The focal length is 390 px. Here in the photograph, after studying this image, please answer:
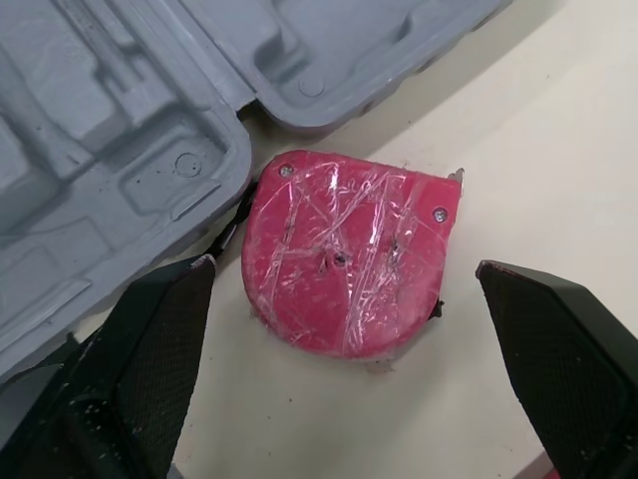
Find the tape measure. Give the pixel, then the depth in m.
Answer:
(349,254), 0.107 m

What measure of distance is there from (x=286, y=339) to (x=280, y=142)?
0.06 m

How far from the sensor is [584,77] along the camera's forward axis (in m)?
0.14

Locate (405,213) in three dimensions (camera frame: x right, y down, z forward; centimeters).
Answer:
(2.5, -0.9, 11.0)

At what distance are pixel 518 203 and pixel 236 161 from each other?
0.10 meters

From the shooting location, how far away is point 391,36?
0.13m

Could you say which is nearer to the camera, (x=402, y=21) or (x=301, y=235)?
(x=301, y=235)

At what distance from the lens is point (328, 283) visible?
106 mm

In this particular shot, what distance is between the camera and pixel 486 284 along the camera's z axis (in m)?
0.10

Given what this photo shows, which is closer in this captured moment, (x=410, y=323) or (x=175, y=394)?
(x=175, y=394)

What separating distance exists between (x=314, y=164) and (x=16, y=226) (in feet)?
0.29

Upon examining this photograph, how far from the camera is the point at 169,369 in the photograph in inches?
2.87

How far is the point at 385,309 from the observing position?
0.11 meters

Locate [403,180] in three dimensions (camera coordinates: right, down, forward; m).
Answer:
(0.024, -0.018, 0.111)

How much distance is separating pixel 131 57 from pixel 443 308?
4.89 inches

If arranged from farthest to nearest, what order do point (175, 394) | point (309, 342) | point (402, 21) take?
point (402, 21) > point (309, 342) > point (175, 394)

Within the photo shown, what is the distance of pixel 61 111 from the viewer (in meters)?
0.11

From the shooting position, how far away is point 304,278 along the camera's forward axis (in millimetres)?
106
